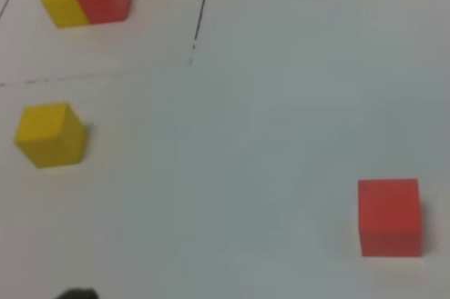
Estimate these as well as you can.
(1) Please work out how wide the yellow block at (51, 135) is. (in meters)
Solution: 0.062 m.
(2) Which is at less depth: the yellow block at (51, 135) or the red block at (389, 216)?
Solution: The red block.
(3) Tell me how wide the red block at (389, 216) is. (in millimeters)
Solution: 41 mm.
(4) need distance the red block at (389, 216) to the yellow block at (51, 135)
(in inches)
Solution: 11.1 in.
